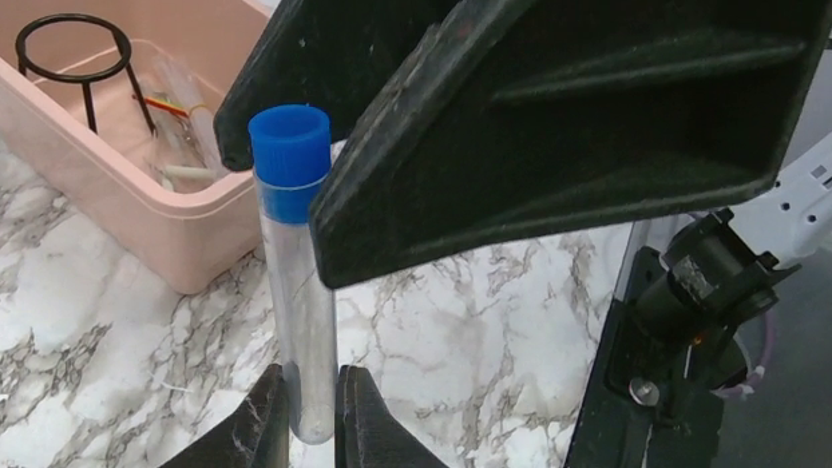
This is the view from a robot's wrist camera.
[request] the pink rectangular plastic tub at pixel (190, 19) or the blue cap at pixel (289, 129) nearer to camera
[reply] The blue cap.
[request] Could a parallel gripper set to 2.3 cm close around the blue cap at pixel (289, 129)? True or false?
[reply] True.
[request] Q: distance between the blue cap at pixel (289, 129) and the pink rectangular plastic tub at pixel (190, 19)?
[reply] Approximately 53 cm.
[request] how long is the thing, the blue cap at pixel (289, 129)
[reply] Approximately 2 cm.
